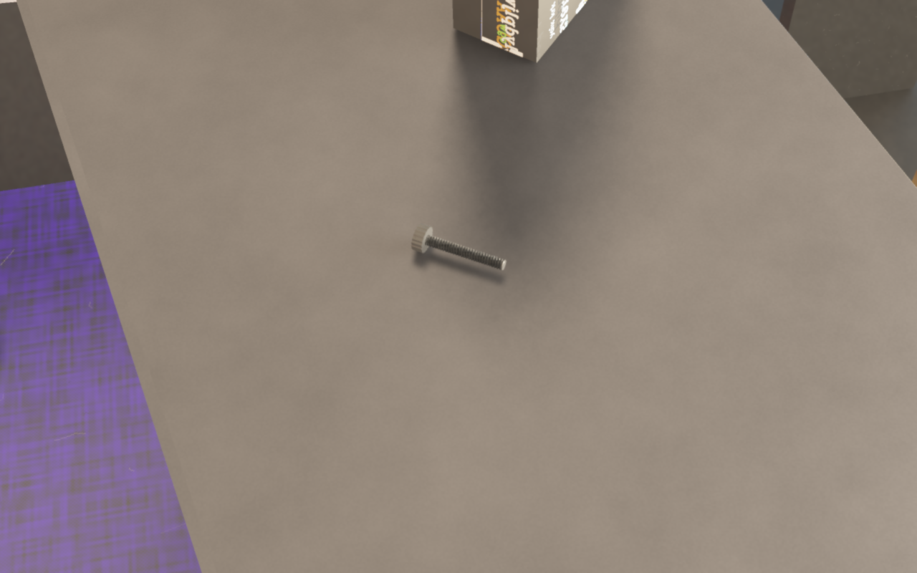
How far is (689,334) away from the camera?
42.6 centimetres

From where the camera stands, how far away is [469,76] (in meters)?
0.497

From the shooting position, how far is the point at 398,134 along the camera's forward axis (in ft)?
1.575

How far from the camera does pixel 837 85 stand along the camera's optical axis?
2.277m

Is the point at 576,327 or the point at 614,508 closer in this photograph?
the point at 614,508

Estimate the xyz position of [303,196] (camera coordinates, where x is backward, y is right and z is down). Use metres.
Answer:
(-0.464, -0.056, -0.032)

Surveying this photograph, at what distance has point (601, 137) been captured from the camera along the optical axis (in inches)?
18.78

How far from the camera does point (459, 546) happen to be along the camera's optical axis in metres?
0.384

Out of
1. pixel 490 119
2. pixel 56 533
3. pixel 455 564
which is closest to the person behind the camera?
pixel 455 564

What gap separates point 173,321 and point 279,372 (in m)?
0.042

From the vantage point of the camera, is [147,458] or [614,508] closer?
[614,508]

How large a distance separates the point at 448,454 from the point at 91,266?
72.8 centimetres

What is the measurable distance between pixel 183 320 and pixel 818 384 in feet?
0.688

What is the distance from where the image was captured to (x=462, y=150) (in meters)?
0.475

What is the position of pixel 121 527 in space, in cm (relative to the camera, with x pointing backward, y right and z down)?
(-92.5, -24.2, 17.3)

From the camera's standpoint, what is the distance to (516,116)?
0.484 m

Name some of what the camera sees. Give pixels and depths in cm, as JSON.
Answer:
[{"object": "bolt", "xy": [428, 240], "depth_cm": 44.3}]

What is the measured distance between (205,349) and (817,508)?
0.201 m
